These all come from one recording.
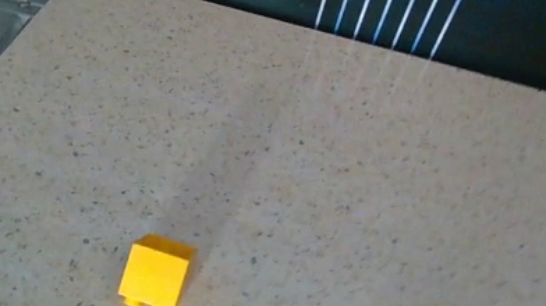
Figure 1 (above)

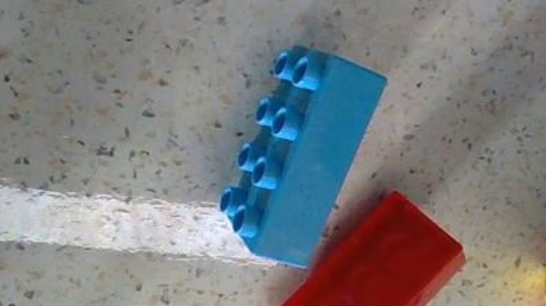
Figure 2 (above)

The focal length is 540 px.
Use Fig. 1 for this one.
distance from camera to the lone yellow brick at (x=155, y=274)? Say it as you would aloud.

Twenty-eight centimetres.

